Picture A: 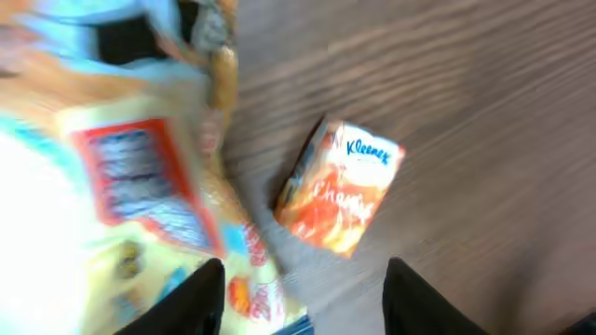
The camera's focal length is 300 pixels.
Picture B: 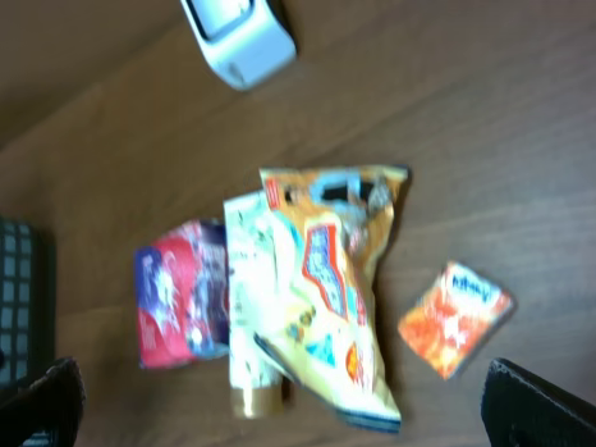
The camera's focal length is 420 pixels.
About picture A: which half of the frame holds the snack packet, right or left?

left

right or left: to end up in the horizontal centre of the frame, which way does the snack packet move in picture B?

left

